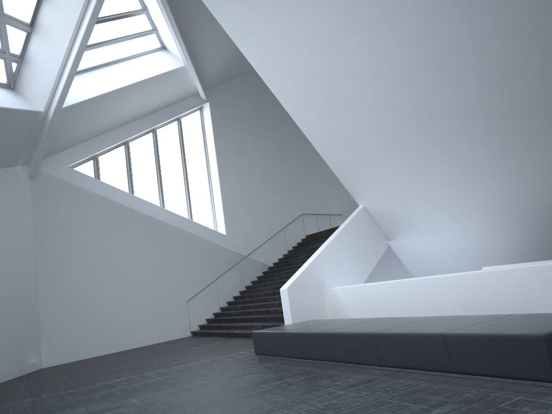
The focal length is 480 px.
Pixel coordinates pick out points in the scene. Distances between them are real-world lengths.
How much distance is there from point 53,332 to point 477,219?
502 inches

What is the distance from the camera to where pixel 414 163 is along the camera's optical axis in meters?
12.9

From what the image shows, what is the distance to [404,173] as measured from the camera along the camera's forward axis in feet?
44.8

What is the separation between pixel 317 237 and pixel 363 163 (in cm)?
770

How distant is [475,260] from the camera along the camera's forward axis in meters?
15.9

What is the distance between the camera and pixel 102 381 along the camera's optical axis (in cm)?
940

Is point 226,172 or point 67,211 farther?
point 226,172

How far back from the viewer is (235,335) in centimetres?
1443

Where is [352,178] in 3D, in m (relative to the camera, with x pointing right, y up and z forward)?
(2.51, 0.95, 15.71)

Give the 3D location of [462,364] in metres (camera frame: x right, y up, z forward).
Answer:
(2.03, -1.71, 5.20)

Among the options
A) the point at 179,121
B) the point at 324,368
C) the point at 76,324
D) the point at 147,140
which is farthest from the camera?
the point at 179,121

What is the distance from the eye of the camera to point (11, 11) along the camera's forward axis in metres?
11.1

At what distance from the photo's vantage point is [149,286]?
16.7m

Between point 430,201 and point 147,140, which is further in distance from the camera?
point 147,140

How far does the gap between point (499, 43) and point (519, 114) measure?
1.75 m

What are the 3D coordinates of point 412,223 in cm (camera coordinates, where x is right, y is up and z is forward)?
(458, -55, 1610)

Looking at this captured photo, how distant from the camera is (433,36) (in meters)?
8.94

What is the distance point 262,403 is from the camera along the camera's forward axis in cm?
578

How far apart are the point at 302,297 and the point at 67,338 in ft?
24.1

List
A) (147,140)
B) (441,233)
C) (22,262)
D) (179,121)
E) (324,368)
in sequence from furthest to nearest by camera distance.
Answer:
(179,121), (147,140), (441,233), (22,262), (324,368)

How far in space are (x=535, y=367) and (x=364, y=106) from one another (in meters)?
8.51

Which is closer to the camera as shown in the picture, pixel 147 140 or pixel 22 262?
pixel 22 262

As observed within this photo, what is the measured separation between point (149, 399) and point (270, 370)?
6.54ft
